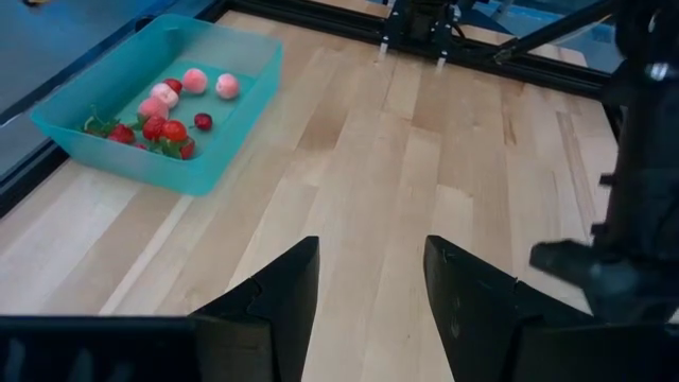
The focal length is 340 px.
Input: Left or right of the gripper: the fruit @ (160, 110)?
Output: With the gripper as reference, the fruit @ (160, 110) sits to the left.
Input: How far above or below the gripper's pointing line does the fruit @ (160, 110) sit in the in-hand camera?
Output: According to the wrist camera, the fruit @ (160, 110) sits relative to the claw's center line at 8 millimetres up.
Input: Does the tray @ (228, 127) appear on the right-hand side relative to the gripper? True or false?
Output: False.
Input: How far forward of the tool tip is the fruit @ (160, 110), along the tool axis?
Output: Counting only the direction the gripper points, the fruit @ (160, 110) is ahead of the jaw tips by 348 millimetres.
Input: How far ahead of the fingertips, along the gripper's axis, is the tray @ (228, 127)?
Output: In the gripper's forward direction, the gap from the tips to the tray @ (228, 127) measures 292 millimetres.
